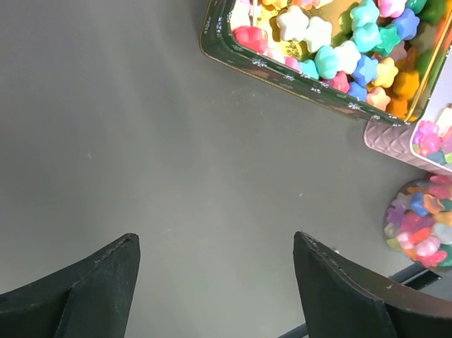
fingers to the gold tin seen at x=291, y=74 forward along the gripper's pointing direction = 11.3 cm.
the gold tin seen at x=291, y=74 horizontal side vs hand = Right.
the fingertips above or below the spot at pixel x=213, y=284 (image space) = Above.
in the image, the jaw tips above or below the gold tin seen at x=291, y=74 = Below.
